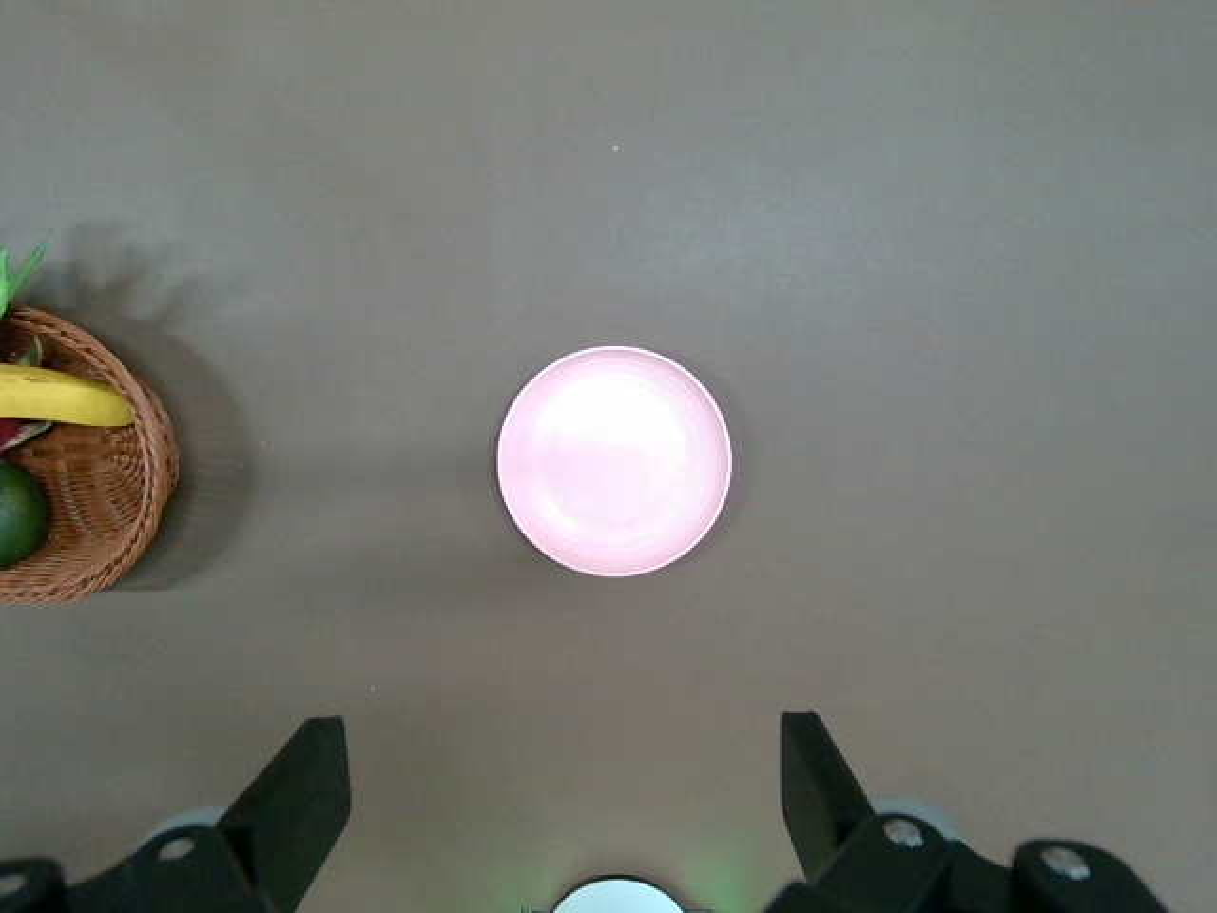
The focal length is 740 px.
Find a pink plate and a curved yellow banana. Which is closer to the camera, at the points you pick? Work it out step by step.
Pink plate: pixel (615, 446), depth ≈ 63.0 cm
Curved yellow banana: pixel (44, 394), depth ≈ 54.3 cm
Comparison: 54.3 < 63.0
Closer: curved yellow banana
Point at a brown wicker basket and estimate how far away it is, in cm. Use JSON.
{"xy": [107, 480], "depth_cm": 63.4}
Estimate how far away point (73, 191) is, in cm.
60.5
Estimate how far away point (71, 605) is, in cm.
66.6
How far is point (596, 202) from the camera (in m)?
0.60
